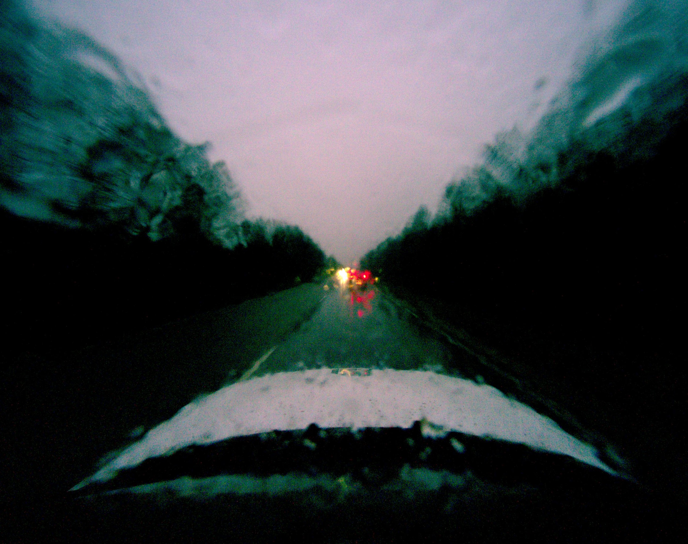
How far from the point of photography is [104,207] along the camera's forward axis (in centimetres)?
1264

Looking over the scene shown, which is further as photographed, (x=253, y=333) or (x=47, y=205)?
(x=47, y=205)

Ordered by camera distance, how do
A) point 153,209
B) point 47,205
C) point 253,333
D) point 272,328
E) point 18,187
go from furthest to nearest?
point 153,209 → point 47,205 → point 18,187 → point 272,328 → point 253,333

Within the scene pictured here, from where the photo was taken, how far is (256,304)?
12.4m

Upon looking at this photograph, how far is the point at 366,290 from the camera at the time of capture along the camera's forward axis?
22337 mm

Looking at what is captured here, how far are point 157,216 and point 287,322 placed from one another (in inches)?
496

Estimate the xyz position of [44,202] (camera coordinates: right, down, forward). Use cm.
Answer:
(-1117, -247, 944)

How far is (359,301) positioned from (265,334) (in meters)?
16.5

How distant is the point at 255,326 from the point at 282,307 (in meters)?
3.84

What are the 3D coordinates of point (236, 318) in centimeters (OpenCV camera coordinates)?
(-373, 157, 855)

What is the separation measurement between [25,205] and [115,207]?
3.16 meters

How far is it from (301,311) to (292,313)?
0.51 meters

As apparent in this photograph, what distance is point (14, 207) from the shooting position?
25.3ft

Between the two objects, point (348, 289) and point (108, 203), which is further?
point (348, 289)

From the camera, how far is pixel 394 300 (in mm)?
13135

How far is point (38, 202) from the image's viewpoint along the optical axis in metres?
8.69

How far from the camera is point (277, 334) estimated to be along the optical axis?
260 inches

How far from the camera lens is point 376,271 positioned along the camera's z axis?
1234 inches

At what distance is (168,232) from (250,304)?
729 centimetres

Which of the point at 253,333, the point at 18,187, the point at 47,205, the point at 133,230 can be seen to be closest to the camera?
the point at 253,333

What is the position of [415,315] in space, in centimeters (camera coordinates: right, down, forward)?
(231, 152, 890)

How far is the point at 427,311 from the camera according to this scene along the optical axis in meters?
9.66

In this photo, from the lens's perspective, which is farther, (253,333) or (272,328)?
(272,328)
